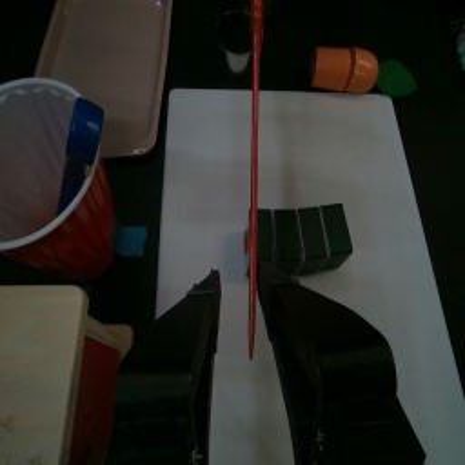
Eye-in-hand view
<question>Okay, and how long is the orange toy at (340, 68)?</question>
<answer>~0.077 meters</answer>
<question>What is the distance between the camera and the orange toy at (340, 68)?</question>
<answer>~0.335 meters</answer>
